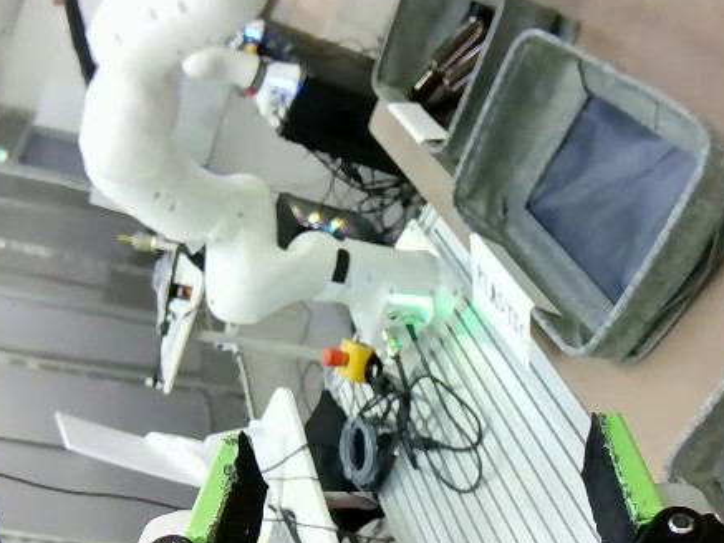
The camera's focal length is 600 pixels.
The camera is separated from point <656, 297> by 45.1 centimetres.
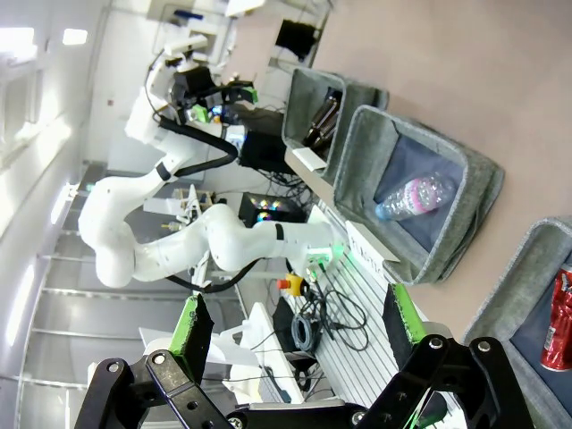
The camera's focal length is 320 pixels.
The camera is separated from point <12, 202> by 226.2 centimetres.
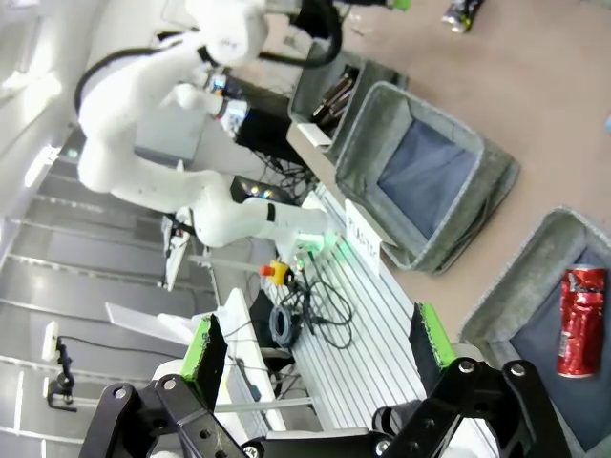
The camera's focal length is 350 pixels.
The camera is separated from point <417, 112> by 59.0 centimetres.
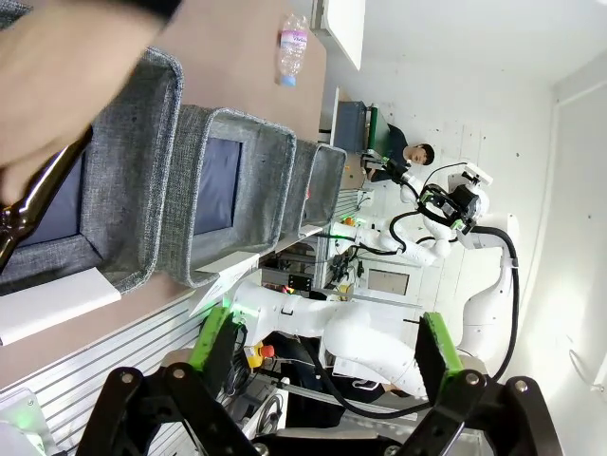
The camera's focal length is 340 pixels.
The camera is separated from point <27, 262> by 25.3 centimetres.
